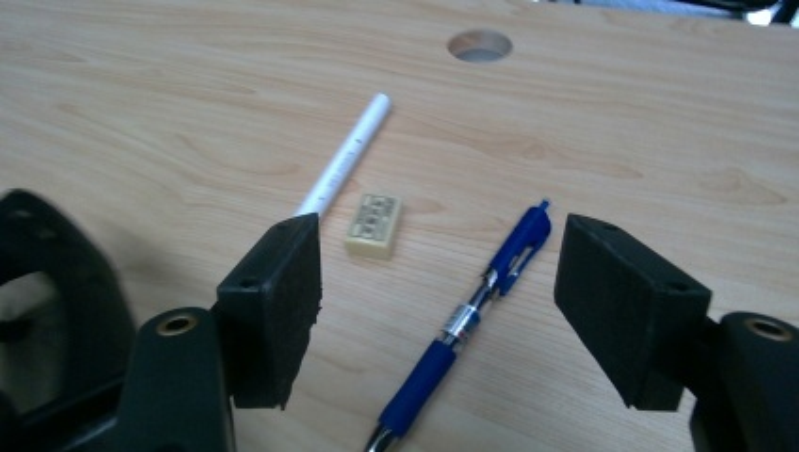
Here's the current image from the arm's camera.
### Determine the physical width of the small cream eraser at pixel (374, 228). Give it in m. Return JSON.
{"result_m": 0.022}

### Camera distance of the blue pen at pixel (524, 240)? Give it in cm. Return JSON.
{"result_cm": 19.4}

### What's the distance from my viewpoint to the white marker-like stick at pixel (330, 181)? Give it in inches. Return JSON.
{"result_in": 8.8}

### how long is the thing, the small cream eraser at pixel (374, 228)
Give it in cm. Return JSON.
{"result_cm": 3.3}

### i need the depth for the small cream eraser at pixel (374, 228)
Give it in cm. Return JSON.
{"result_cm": 20.0}

